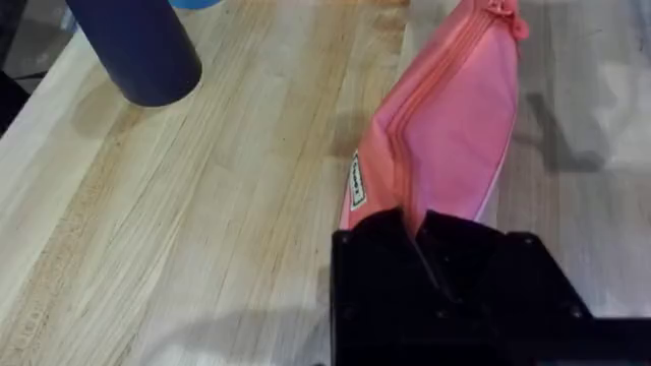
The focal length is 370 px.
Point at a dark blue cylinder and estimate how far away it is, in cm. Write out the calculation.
Location: (134, 31)
Opposite edges: (101, 62), (177, 18)
Apparent size = sqrt((177 - 101)^2 + (62 - 18)^2) = 88 px
True size ≈ 6.8 cm
Depth = focal length * true size / apparent size = 370 * 6.8 / 88 = 28.6 cm
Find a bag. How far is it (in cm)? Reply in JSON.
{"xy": [428, 159], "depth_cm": 21.9}
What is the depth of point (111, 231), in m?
0.275
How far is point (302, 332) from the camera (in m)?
0.242
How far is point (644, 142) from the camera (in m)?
0.300
